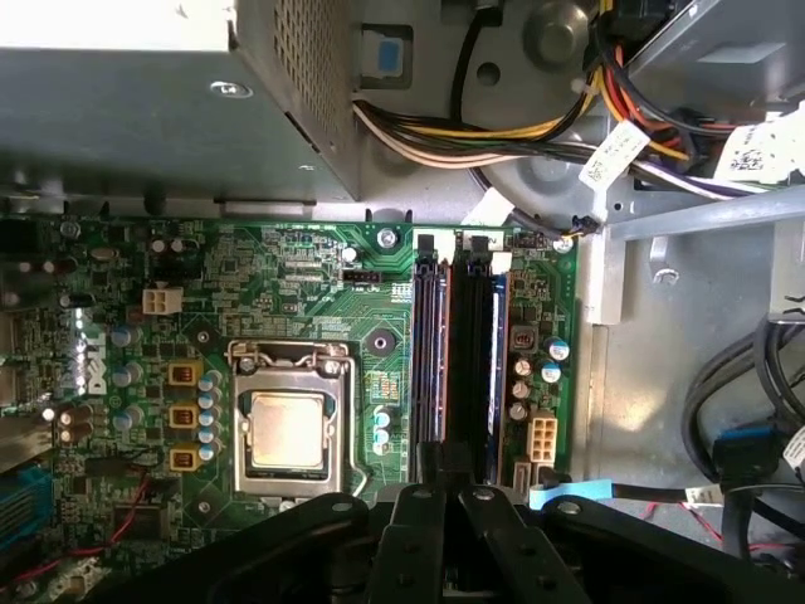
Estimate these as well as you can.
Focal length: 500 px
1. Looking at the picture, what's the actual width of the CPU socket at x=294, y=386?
Roughly 0.047 m
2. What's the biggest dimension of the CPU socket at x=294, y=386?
Roughly 0.067 m
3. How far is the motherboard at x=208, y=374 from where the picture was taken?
Roughly 0.208 m
